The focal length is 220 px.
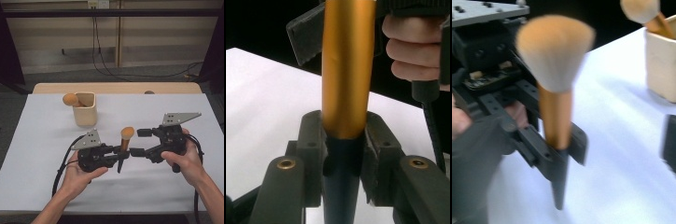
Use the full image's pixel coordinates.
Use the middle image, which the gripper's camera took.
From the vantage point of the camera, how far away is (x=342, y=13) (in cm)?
6.9

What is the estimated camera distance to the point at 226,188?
8.31 inches

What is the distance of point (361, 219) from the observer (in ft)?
0.737

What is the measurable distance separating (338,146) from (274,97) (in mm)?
327

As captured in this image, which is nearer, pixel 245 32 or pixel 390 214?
pixel 390 214

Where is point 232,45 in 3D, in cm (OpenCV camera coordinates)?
(-61.5, -39.0, 124.2)

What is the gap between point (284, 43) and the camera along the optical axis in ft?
3.714

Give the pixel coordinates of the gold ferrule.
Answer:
(347, 69)

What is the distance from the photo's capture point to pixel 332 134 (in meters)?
0.086

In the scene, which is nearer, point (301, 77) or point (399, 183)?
point (399, 183)

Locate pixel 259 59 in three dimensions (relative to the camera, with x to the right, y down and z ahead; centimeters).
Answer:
(-18.9, -12.7, 52.3)

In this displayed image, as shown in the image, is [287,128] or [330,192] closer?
[330,192]

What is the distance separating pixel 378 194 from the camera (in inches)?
2.96

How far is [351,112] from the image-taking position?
3.32 inches

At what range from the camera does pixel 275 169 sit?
64 millimetres

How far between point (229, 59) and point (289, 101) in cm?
21.2

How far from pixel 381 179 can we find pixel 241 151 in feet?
0.748

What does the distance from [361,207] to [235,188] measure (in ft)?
0.437
